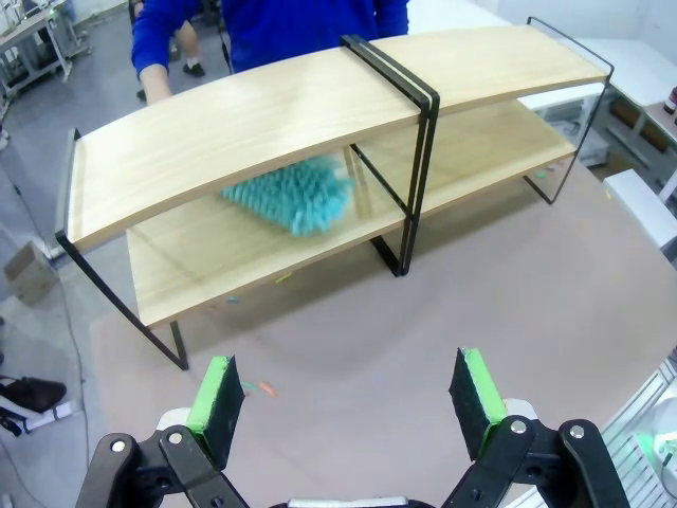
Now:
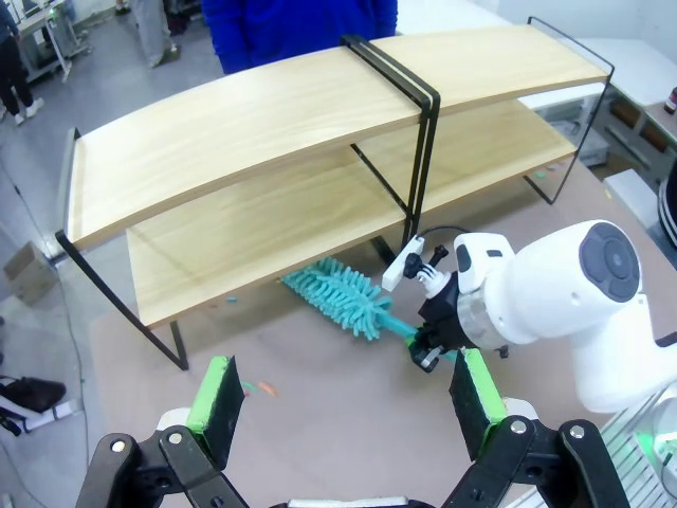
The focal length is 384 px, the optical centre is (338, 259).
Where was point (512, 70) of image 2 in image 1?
[511, 70]
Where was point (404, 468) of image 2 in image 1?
[404, 468]
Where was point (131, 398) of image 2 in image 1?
[132, 398]
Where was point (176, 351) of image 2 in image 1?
[176, 351]
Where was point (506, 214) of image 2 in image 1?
[505, 214]
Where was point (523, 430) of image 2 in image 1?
on the gripper
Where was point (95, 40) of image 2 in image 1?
[96, 41]
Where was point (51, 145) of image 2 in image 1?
[51, 145]
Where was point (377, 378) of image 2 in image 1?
[376, 378]
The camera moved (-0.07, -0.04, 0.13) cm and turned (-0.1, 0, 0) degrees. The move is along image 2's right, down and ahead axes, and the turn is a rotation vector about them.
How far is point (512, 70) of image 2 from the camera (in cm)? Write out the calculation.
Match in image 1: (511, 70)
Lens distortion: too large to triangulate
Estimated depth ≈ 45.8 cm
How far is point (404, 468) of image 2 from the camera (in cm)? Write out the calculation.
Match in image 1: (404, 468)
Lens distortion: too large to triangulate
Estimated depth ≈ 50.0 cm
